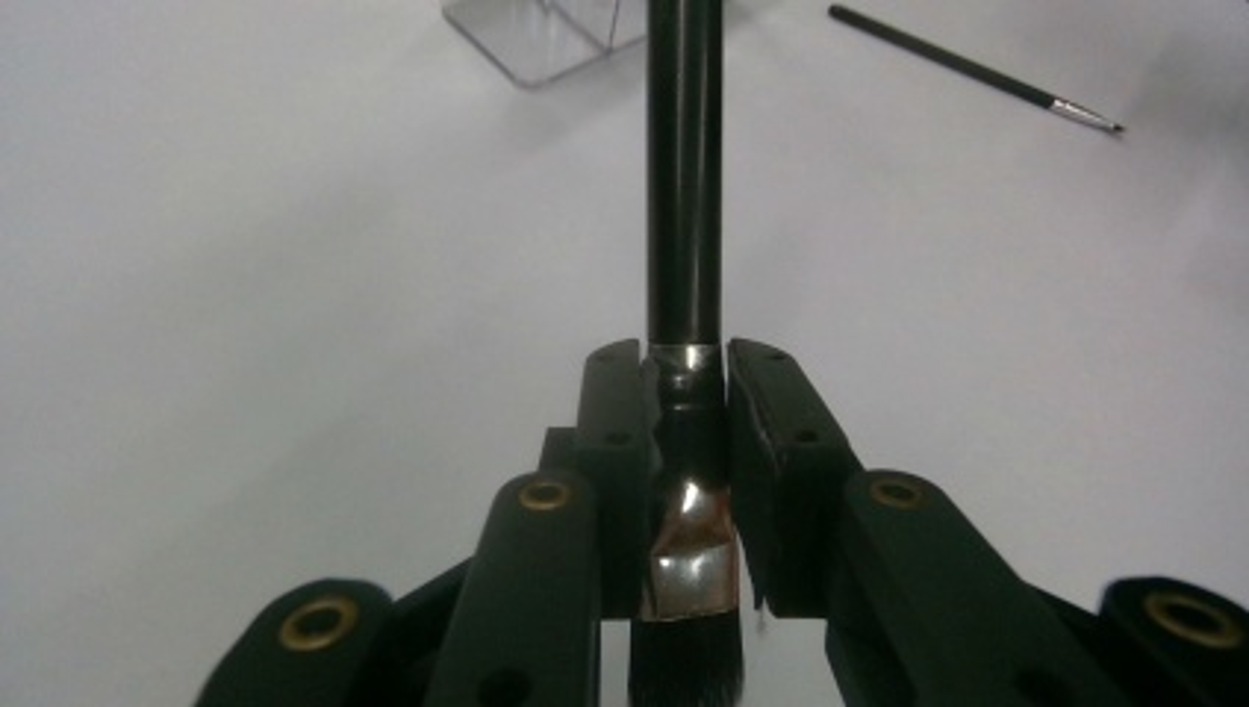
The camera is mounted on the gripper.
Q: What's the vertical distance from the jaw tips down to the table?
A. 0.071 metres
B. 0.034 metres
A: A
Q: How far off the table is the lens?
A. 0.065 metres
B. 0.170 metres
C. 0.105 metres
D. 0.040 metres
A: B
